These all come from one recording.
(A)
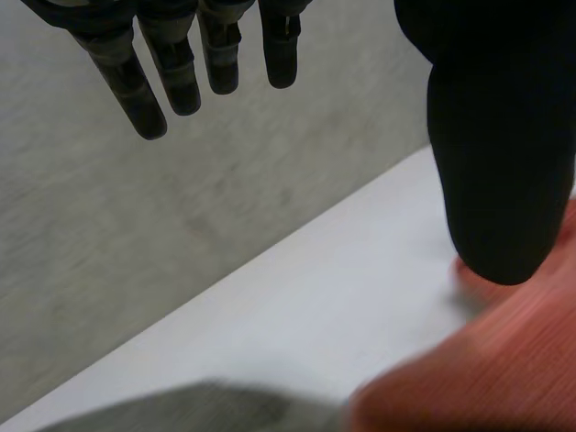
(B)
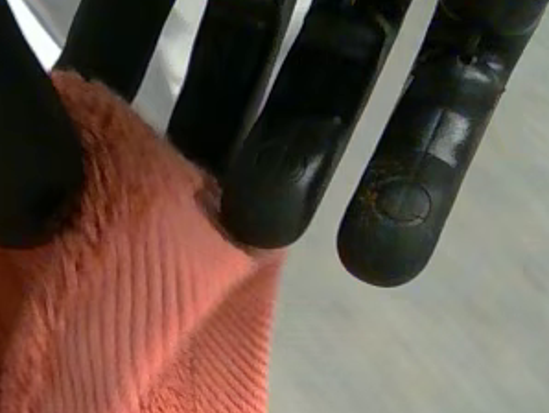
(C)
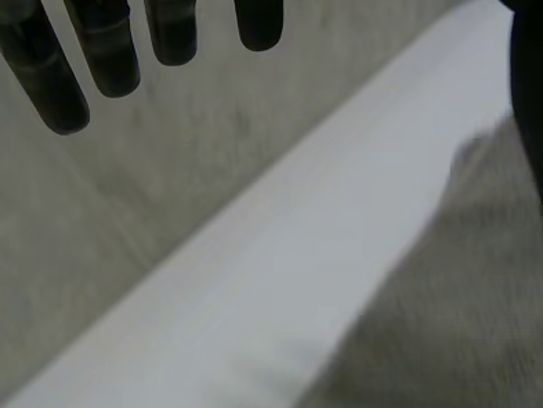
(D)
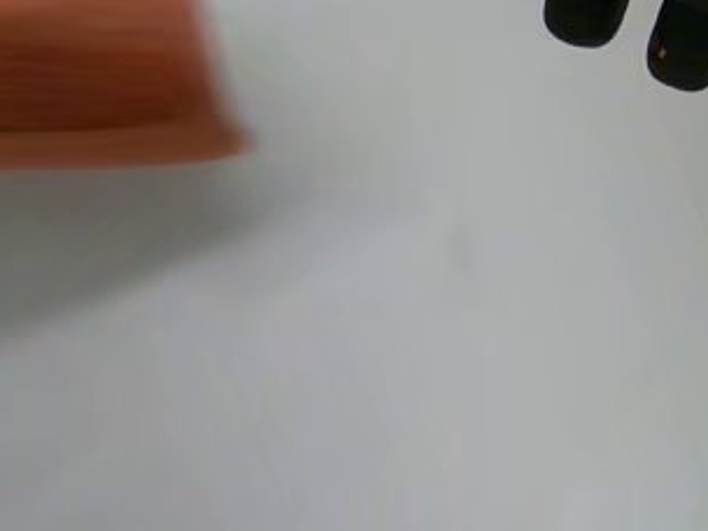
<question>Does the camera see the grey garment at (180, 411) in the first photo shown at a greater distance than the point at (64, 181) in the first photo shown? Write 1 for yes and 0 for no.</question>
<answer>0</answer>
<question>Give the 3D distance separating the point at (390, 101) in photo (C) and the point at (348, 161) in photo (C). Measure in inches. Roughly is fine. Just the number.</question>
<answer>6</answer>
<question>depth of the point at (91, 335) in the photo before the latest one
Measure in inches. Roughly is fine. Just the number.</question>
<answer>23</answer>
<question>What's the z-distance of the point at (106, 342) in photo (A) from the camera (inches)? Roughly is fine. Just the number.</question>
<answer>22</answer>
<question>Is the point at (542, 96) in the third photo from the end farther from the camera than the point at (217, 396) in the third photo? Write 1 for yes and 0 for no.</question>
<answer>1</answer>
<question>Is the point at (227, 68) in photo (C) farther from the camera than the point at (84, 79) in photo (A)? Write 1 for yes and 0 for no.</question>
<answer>1</answer>
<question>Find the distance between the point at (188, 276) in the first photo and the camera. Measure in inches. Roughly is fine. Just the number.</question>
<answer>24</answer>
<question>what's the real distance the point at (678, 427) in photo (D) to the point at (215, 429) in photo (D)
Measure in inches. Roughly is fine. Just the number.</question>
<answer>12</answer>
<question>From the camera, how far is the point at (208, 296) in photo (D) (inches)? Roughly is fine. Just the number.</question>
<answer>11</answer>
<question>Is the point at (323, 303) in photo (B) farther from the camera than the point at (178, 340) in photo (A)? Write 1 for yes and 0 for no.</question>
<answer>1</answer>
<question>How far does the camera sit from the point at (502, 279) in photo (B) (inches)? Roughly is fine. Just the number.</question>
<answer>26</answer>
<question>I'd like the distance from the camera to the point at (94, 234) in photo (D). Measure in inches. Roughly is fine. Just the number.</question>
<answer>10</answer>
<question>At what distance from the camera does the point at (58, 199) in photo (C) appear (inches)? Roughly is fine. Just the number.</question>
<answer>24</answer>
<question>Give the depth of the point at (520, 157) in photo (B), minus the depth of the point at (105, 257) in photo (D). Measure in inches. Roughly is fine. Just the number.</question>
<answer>18</answer>
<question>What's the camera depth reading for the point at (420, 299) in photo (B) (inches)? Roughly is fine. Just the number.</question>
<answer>27</answer>
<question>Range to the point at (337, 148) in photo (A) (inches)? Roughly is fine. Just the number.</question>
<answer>31</answer>
